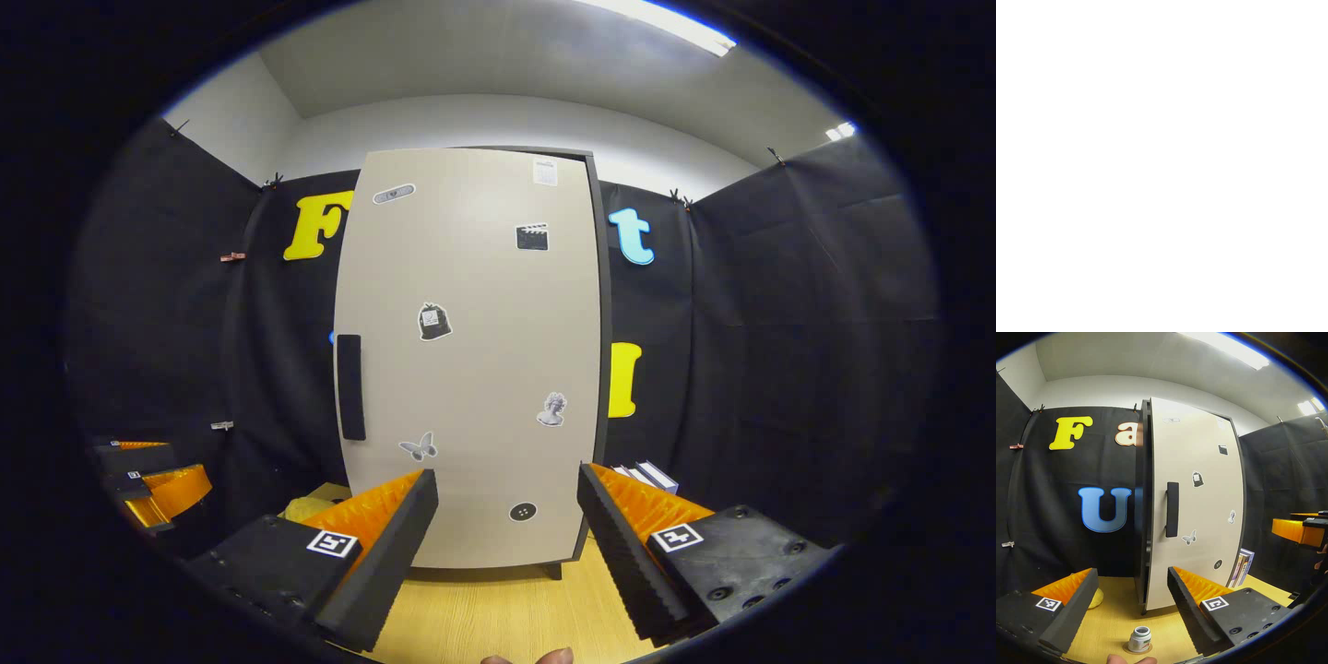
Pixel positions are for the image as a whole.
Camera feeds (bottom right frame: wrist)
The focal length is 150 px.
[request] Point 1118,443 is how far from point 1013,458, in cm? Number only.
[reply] 72
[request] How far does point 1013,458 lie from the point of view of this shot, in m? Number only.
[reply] 0.52
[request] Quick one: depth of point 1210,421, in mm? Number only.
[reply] 452
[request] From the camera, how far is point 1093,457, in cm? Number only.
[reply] 80
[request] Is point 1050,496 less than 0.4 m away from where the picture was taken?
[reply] Nope.
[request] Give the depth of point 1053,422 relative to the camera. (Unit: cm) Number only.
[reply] 69
